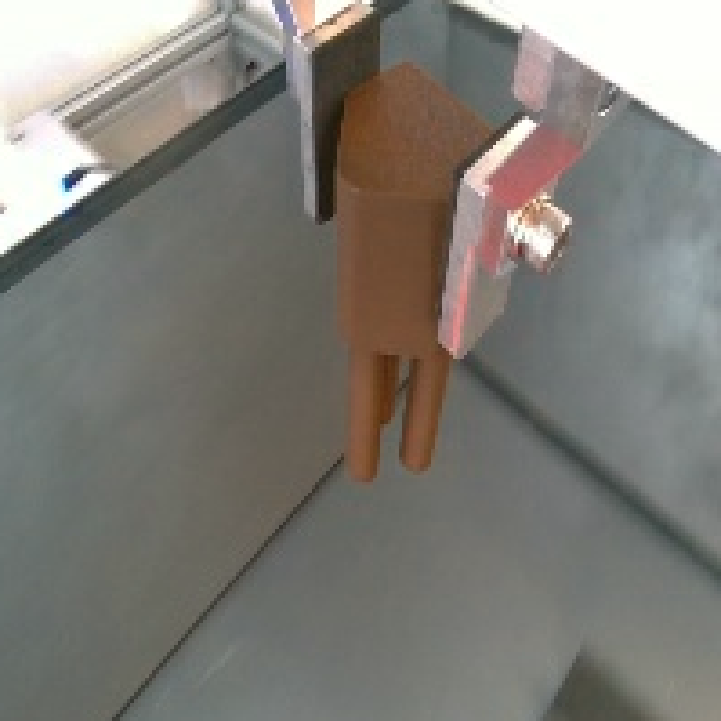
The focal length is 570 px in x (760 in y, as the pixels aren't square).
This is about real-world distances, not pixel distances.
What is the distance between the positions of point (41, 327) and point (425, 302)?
309mm

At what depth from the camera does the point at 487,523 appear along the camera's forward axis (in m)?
0.439

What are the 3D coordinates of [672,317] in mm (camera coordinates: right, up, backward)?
(237, 25, -428)

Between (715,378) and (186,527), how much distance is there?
1.282ft

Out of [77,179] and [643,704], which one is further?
[77,179]

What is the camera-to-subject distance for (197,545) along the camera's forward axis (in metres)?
0.402

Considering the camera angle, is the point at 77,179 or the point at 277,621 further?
the point at 77,179

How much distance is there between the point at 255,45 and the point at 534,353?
2.067 ft

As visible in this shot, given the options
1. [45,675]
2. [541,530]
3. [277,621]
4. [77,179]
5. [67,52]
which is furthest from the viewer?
[67,52]

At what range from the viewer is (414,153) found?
0.127m

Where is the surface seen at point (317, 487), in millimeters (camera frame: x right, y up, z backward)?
(-35, -77, -459)

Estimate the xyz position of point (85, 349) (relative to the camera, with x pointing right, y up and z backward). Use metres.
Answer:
(-0.178, 0.005, -0.366)

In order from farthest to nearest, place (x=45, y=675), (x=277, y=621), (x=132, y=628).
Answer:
1. (x=277, y=621)
2. (x=132, y=628)
3. (x=45, y=675)

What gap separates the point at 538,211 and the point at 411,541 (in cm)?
35.4

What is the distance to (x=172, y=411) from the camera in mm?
395

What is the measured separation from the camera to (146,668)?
1.254ft

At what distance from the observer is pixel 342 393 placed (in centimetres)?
46.6

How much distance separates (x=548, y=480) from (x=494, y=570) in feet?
0.254

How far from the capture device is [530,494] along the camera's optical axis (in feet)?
1.479

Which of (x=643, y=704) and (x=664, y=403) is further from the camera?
(x=664, y=403)

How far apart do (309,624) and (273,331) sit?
165 mm

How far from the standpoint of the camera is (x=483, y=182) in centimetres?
10.2

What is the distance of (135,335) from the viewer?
38.3 cm
